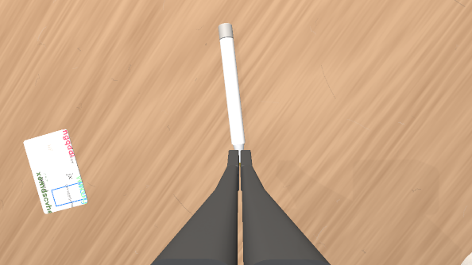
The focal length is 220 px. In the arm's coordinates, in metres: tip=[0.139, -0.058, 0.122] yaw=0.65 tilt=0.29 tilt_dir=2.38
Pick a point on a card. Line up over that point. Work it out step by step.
Card: at (56, 171)
Going straight down, the gripper lands at: (242, 144)
Offset right in the picture ~ -0.208 m
Offset up in the picture ~ -0.033 m
Picture right, in the arm's axes = (cos(yaw), sin(yaw)) = (cos(0.65), sin(0.65)) = (0.796, 0.605)
Picture up, in the arm's axes = (-sin(yaw), cos(yaw)) = (-0.605, 0.796)
Move = offset right * picture right + offset up * picture up = -0.208 * (0.796, 0.605) + (-0.033) * (-0.605, 0.796) = (-0.146, -0.152) m
New position = tip + move = (0.139, -0.058) + (-0.146, -0.152) = (-0.007, -0.210) m
Distance to move = sqrt((-0.146)**2 + (-0.152)**2) = 0.211 m
Already lined up (within 0.02 m)? 0.211 >= 0.02, so no
